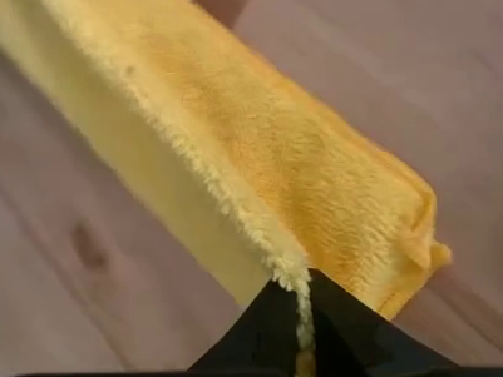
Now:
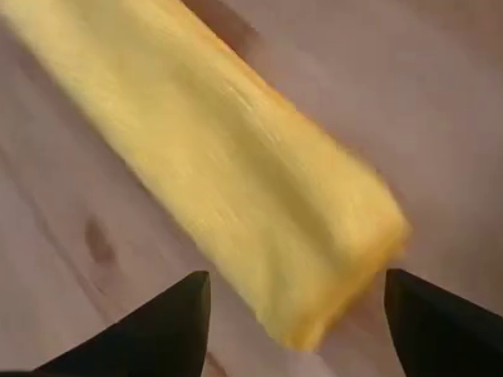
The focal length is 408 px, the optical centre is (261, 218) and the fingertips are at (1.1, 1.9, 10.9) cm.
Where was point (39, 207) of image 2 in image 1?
[23, 213]
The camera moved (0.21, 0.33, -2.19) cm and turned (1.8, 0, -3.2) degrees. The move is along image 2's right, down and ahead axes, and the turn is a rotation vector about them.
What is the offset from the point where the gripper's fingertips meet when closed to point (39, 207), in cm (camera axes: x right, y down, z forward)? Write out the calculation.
Match in image 1: (23, 213)
Lens distortion: small
With the camera's turn undone = (23, 213) rotated by (-1.8, 0, 3.2) degrees = (23, 213)
Parallax in x = 23 - 39 = -16 px
Pixels from centre = 23 - 261 = -238 px
Depth = (focal length · move right - pixels from centre · move ahead) / parallax = (408 · 0.21 - (-238) · (-2.19)) / (-16) = (85.68 - 521.22) / (-16) = -435.54 / (-16) = 27.2 cm
Right of the camera = (x - centre x) · depth / focal length = (39 - 261) · 27.2 / 408 = -14.8 cm
Down from the camera = (y - centre y) · depth / focal length = (207 - 218) · 27.2 / 408 = -0.7 cm
From the fingertips = (right, down, depth) - fingertips = (-14.8, -0.7, 27.2) - (1.1, 1.9, 10.9) = (-15.9, -2.6, 16.3) cm
Between the fingers? no
